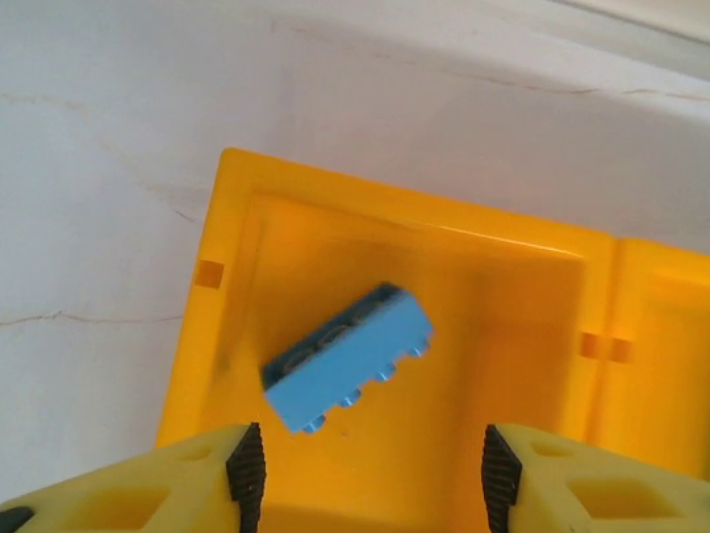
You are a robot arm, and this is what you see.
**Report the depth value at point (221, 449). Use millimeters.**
approximately 81mm

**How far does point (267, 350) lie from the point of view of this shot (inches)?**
approximately 8.3in

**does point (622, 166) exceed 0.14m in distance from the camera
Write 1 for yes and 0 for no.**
1

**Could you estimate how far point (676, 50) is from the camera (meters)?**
approximately 0.257m

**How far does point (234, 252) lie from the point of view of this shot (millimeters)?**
approximately 140mm

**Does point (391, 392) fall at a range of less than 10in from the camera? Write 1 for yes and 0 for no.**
1

